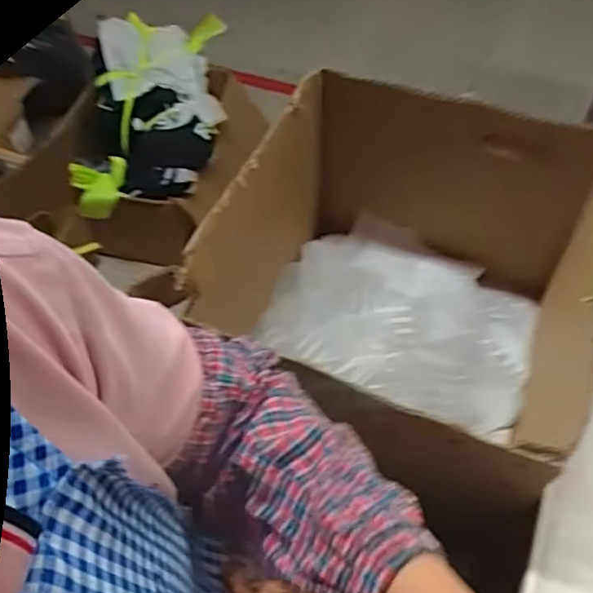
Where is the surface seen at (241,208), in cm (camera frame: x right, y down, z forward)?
(-8.5, -13.7, 98.2)

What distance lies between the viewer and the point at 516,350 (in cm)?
79.9

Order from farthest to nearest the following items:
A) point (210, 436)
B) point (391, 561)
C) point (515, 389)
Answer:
1. point (515, 389)
2. point (210, 436)
3. point (391, 561)

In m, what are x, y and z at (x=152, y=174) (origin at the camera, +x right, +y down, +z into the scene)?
(-0.329, -0.279, 1.446)

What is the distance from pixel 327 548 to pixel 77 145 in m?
1.611

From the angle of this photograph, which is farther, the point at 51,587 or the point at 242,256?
the point at 242,256

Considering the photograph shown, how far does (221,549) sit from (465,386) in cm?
42.6

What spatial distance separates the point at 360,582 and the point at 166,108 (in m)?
1.414

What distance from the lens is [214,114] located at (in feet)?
4.987

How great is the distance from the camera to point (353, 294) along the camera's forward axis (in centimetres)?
83.2

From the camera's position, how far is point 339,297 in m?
0.829

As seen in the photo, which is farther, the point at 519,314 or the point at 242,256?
the point at 242,256

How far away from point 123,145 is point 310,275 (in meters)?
0.958

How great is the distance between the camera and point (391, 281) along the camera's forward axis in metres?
0.848

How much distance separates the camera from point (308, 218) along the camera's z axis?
967 mm

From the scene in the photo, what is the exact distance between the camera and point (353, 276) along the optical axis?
853mm

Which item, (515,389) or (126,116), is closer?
(515,389)

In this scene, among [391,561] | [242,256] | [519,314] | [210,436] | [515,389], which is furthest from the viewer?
[242,256]

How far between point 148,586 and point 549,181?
0.652 m

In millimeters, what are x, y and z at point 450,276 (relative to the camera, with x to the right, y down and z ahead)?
(210, -27, 858)

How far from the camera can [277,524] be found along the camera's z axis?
331mm

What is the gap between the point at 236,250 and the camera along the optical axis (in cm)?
104.5

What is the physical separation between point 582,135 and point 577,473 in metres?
0.362
